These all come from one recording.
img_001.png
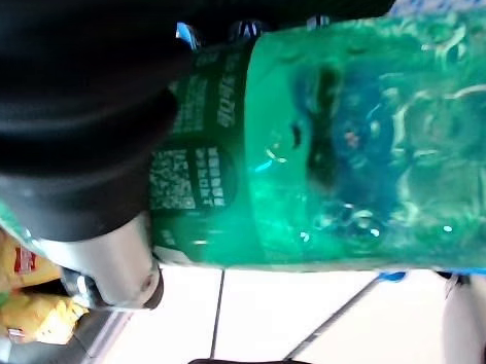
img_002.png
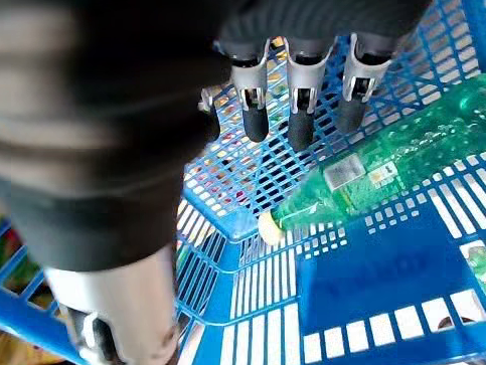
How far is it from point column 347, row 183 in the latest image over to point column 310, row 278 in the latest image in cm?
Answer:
Approximately 9 centimeters.
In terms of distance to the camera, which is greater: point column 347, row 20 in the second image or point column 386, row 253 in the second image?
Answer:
Point column 386, row 253 in the second image is further away.
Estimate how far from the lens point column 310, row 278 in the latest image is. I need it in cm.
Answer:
Looks like 28 centimeters.
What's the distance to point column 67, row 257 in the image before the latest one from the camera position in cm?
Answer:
I'd say 9 centimeters.
